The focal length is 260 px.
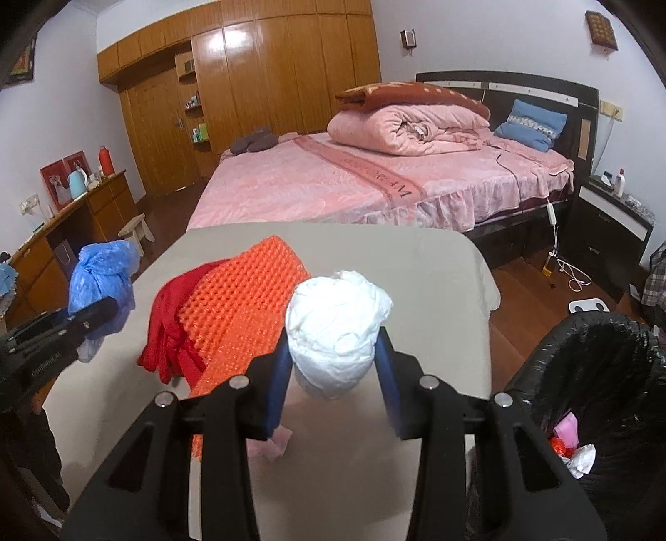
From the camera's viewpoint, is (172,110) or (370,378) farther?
(172,110)

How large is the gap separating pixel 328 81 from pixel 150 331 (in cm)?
338.8

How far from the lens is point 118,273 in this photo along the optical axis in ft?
0.532

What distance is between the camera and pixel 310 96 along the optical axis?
2595 mm

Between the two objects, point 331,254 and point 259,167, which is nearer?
point 331,254

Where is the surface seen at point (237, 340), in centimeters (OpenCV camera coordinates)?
(-8.0, 5.5, 19.4)

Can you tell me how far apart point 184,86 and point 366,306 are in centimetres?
364.5

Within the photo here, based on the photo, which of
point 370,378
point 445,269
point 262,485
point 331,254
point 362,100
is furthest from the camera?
point 362,100

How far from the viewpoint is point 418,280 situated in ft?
0.985

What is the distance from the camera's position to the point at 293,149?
138.0 centimetres

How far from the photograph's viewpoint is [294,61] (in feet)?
7.392

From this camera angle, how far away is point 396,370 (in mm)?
85

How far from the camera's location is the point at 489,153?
100.2 cm

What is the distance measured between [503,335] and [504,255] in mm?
426

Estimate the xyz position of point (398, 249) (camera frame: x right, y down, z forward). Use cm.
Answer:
(9.1, -3.4, 35.2)

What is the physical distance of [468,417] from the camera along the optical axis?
62 millimetres

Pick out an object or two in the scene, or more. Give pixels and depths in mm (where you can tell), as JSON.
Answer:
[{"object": "black bag", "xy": [600, 362]}, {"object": "blue pillow", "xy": [533, 123]}, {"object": "bed", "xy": [375, 183], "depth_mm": 752}, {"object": "grey table", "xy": [416, 291], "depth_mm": 286}, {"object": "red cloth", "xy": [175, 329], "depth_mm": 199}, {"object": "folded pink quilt", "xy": [408, 129], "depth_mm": 932}]

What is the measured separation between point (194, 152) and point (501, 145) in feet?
10.969
